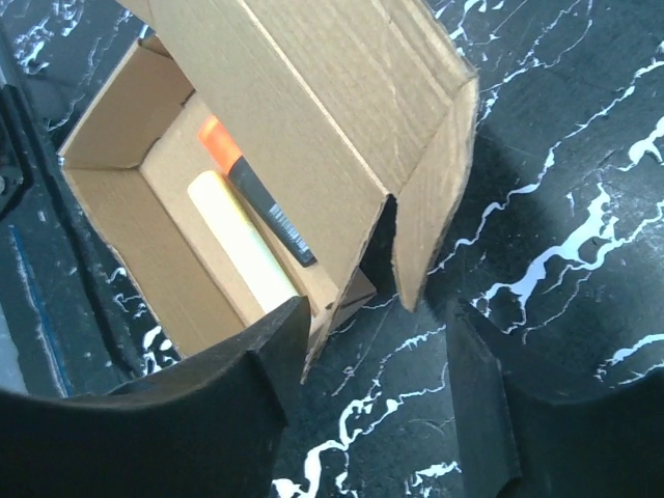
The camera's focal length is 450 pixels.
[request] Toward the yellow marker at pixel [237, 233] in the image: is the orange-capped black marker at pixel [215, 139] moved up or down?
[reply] down
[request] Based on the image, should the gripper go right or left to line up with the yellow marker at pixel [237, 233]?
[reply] left
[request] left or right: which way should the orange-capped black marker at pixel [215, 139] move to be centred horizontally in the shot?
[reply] right
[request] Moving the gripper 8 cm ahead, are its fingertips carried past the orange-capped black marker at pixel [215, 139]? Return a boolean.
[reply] False
